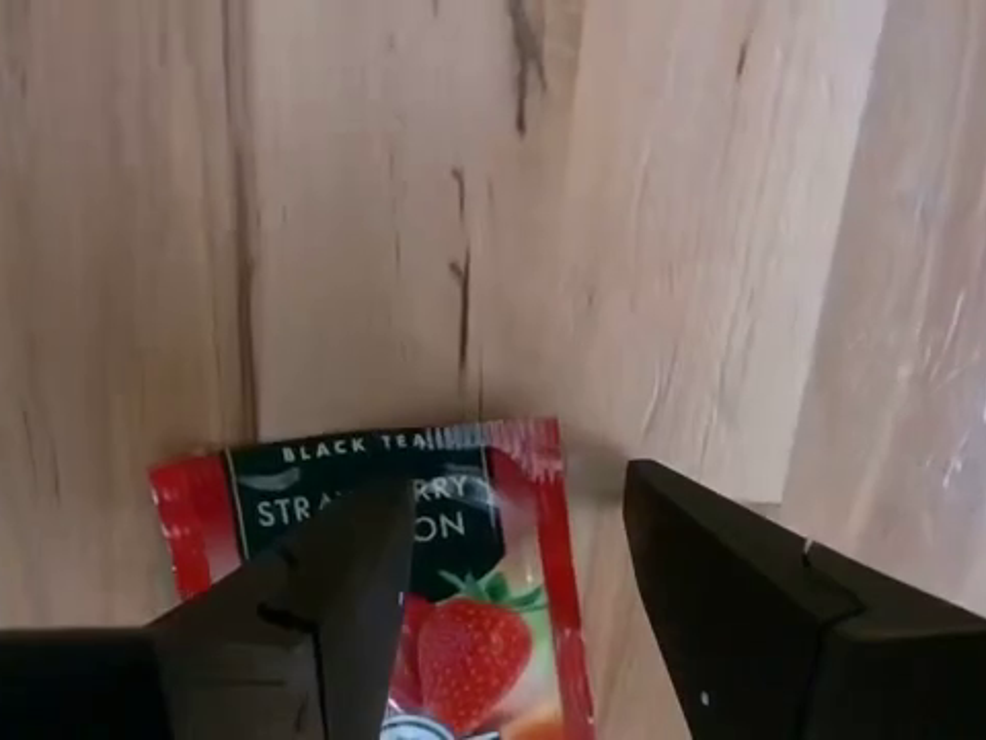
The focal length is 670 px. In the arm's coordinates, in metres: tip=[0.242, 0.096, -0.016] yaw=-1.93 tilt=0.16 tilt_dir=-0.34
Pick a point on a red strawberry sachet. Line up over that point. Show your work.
Red strawberry sachet: at (471, 652)
Going straight down, the gripper lands at: (531, 483)
Error right in the picture ~ -0.009 m
Error up in the picture ~ -0.026 m
Picture right, in the arm's axes = (cos(yaw), sin(yaw)) = (cos(-1.93), sin(-1.93)) = (-0.352, -0.936)
Picture up, in the arm's axes = (-sin(yaw), cos(yaw)) = (0.936, -0.352)
Move = error right * picture right + error up * picture up = -0.009 * (-0.352, -0.936) + (-0.026) * (0.936, -0.352) = (-0.021, 0.018) m
Target = tip + move = (0.242, 0.096) + (-0.021, 0.018) = (0.221, 0.114) m
Length of the move = sqrt((-0.021)**2 + 0.018**2) = 0.028 m
Already lined up (within 0.02 m)? 0.028 >= 0.02, so no
